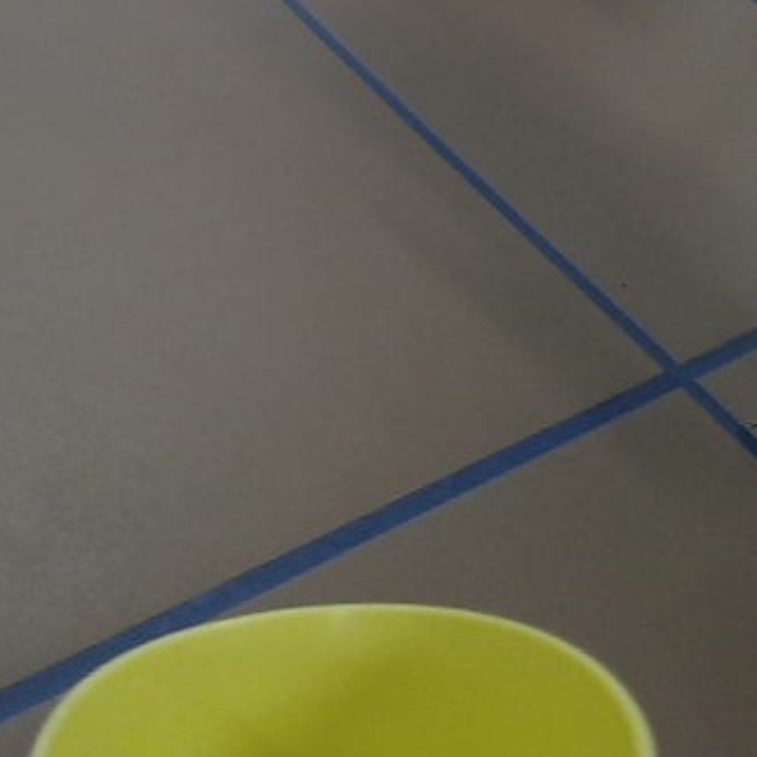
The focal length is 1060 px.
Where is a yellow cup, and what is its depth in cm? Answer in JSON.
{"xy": [310, 737], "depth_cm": 16.0}
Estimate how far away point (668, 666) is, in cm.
39.2
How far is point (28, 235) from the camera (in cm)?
47.7
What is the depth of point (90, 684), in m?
0.14
